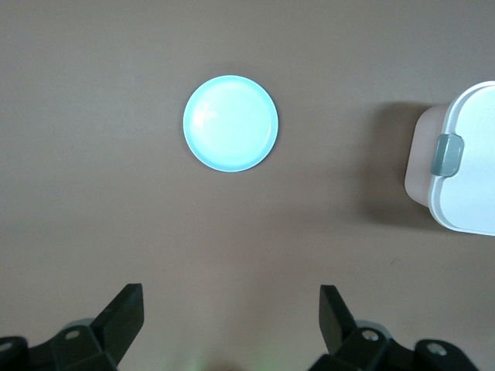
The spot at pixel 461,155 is 16 cm above the table.
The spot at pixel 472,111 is 15 cm above the table.
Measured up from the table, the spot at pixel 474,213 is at 15 cm.
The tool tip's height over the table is 46 cm.
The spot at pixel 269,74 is 0 cm above the table.
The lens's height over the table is 61 cm.
